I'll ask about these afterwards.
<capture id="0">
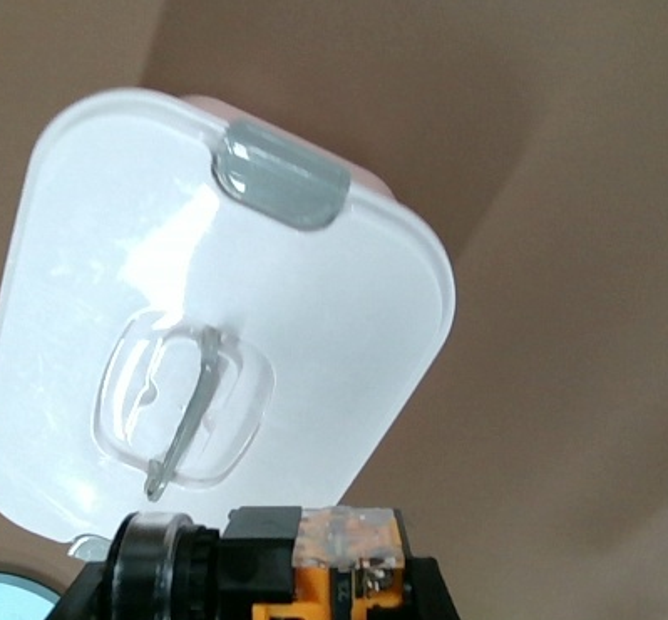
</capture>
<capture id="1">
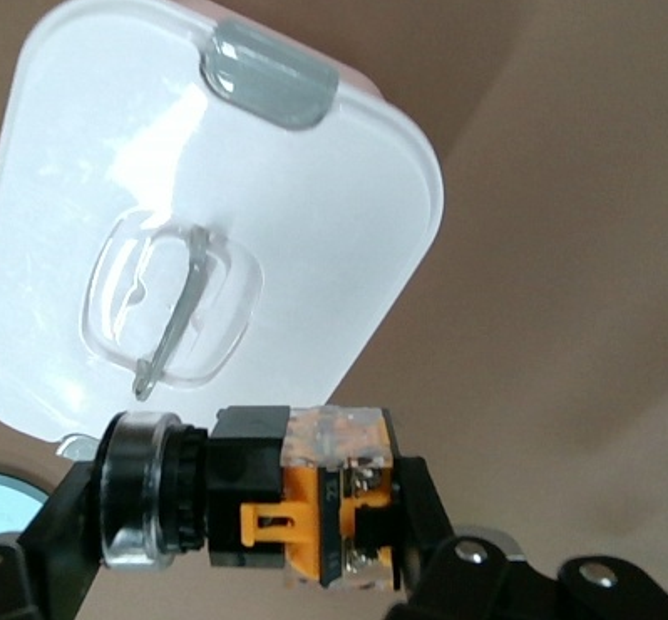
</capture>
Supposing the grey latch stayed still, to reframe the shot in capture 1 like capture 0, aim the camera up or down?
Up.
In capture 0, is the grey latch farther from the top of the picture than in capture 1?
Yes.
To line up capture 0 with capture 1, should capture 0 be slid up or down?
Up.
